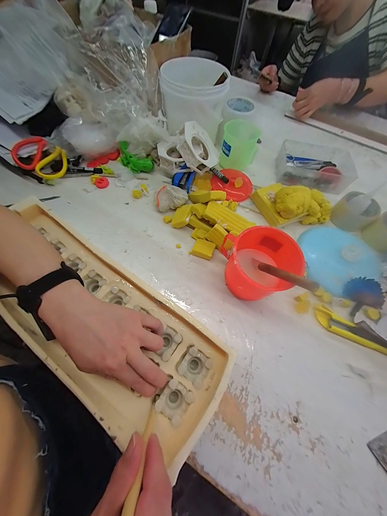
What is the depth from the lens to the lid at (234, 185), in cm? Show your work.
Edges: (211, 185), (252, 185)
Physical size across the view ≈ 11.6 cm
Size in pixels = 252 - 211 = 41 px
Focal length ≈ 180 px
Depth = focal length × physical size / size in pixels = 180 × 11.6 / 41 = 50.9 cm
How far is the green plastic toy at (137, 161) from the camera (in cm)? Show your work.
Edges: (119, 147), (153, 168)
Physical size across the view ≈ 11.3 cm
Size in pixels = √((153 - 119)² + (168 - 147)²) = 40 px
Depth = focal length × physical size / size in pixels = 180 × 11.3 / 40 = 50.9 cm
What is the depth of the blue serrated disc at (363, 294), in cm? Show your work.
Edges: (343, 288), (384, 297)
Physical size across the view ≈ 8.9 cm
Size in pixels = √((384 - 343)² + (297 - 288)²) = 42 px
Depth = focal length × physical size / size in pixels = 180 × 8.9 / 42 = 38.1 cm
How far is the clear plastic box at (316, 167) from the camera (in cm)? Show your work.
Edges: (275, 160), (357, 175)
Physical size across the view ≈ 25.0 cm
Size in pixels = √((357 - 275)² + (175 - 160)²) = 83 px
Depth = focal length × physical size / size in pixels = 180 × 25.0 / 83 = 54.2 cm
